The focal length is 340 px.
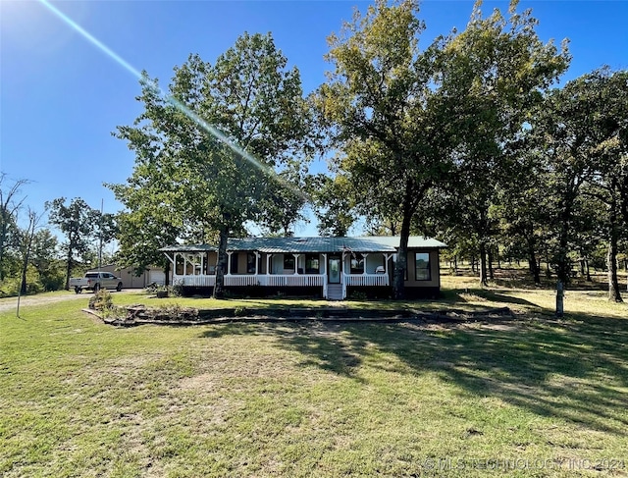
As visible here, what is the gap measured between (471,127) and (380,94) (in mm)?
4179

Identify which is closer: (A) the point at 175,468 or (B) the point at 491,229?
(A) the point at 175,468

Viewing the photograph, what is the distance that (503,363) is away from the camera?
21.6 ft

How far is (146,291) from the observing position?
25.0 meters

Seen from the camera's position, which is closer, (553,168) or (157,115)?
(553,168)

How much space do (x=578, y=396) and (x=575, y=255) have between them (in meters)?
9.92

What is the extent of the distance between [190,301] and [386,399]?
13650 mm

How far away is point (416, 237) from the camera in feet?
74.0

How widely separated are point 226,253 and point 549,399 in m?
16.9

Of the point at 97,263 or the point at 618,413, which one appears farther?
the point at 97,263

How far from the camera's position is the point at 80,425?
4062mm

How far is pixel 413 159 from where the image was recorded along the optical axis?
1397 centimetres

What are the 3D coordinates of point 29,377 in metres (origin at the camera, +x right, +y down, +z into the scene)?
(-4.72, 2.30, 5.70)

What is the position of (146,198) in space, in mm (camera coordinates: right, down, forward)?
(-8506, -2045, 17438)

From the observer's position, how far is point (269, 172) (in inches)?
667

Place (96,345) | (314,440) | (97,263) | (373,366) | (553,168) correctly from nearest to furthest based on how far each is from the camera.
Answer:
(314,440) → (373,366) → (96,345) → (553,168) → (97,263)

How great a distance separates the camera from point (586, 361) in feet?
22.2

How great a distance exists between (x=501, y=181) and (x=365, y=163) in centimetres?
604

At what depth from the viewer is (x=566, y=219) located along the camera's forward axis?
12.1m

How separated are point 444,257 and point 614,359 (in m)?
33.5

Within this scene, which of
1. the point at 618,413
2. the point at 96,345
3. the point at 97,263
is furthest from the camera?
the point at 97,263

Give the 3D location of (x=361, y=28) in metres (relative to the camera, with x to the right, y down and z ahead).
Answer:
(2.10, -9.27, 15.15)

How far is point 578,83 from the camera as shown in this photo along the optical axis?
1408cm
